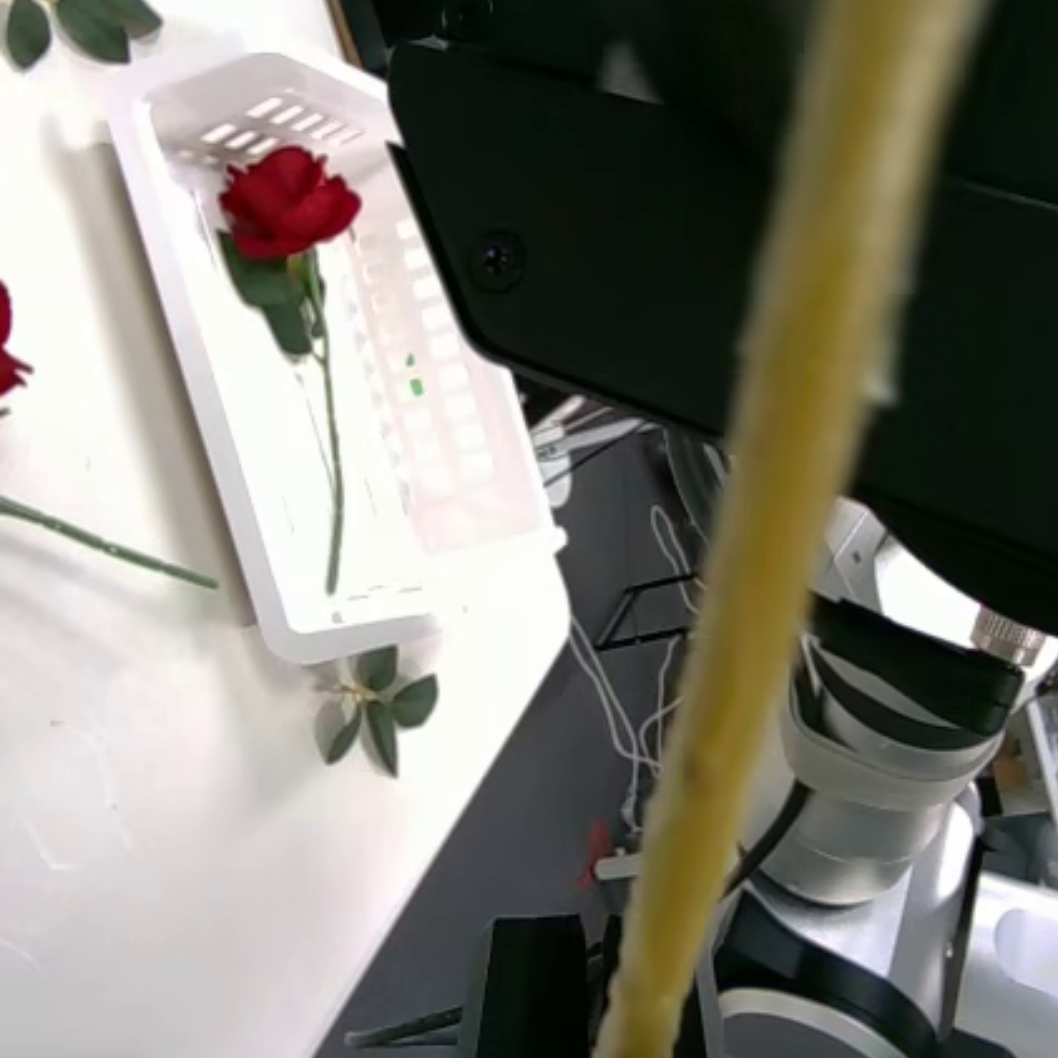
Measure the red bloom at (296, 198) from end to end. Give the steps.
Real size ≈ 7.9 cm
Edges: (232, 223), (343, 181)
Size in the image = √((343 - 232)² + (223 - 181)²) = 119 px
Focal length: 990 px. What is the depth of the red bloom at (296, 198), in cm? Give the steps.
Depth = focal length · real size / size in the image = 990 · 7.9 / 119 = 65.7 cm
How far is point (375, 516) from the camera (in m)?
0.750
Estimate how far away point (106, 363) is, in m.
0.545
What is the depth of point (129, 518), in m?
0.532
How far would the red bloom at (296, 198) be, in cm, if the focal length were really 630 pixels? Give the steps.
Depth = focal length · real size / size in the image = 630 · 7.9 / 119 = 41.8 cm
